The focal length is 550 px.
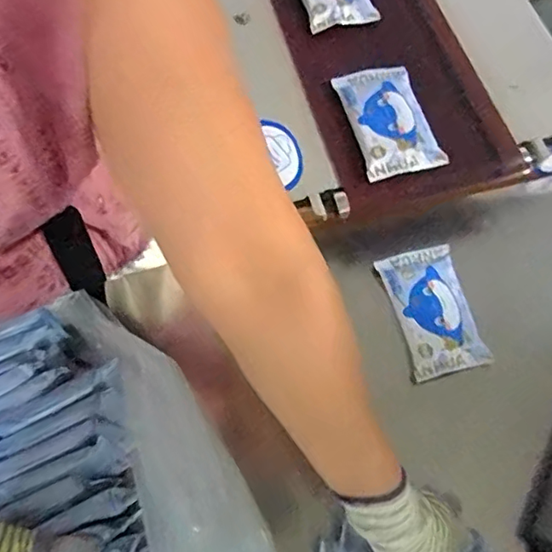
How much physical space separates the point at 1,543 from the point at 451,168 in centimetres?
54.5

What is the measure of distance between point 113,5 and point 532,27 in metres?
0.626

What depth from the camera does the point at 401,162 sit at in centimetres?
57.4

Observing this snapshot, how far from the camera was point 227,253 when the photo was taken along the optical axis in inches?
11.48

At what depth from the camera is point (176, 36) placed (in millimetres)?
224

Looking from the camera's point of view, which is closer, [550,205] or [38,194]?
[38,194]

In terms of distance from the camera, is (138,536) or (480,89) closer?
(138,536)

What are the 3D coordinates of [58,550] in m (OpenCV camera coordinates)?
(-0.175, 0.221, 0.438)

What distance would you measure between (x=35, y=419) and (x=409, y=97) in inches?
19.88

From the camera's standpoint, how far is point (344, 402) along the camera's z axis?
0.347 m

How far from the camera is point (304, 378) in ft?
1.089

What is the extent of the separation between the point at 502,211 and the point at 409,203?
168 mm

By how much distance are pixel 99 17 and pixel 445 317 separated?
47.4cm

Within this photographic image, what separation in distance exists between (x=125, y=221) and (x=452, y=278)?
356 millimetres

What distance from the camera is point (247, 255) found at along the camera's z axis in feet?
0.964

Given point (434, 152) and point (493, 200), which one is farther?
point (493, 200)

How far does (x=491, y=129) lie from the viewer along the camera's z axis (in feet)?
2.018

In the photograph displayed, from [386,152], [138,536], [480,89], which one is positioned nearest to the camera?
[138,536]

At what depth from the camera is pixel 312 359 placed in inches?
12.97

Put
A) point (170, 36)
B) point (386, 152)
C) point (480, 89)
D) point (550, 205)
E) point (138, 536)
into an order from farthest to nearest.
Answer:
1. point (550, 205)
2. point (480, 89)
3. point (386, 152)
4. point (138, 536)
5. point (170, 36)

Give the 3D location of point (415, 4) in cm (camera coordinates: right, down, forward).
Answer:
(17.4, -33.8, 68.1)

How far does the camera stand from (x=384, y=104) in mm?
600

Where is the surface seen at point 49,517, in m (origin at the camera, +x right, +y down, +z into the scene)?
(-0.190, 0.203, 0.459)
